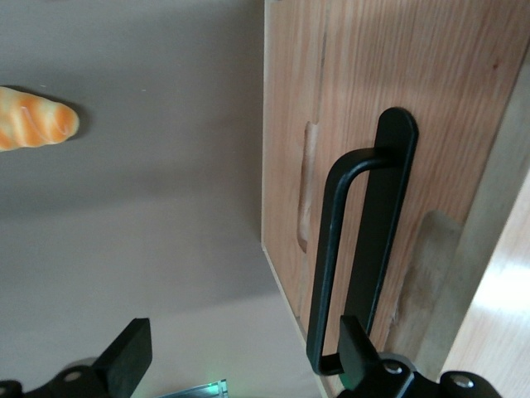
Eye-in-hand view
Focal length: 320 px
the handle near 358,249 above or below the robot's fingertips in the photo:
Above
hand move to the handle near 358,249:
Right by 7 cm, up by 2 cm, forward by 4 cm
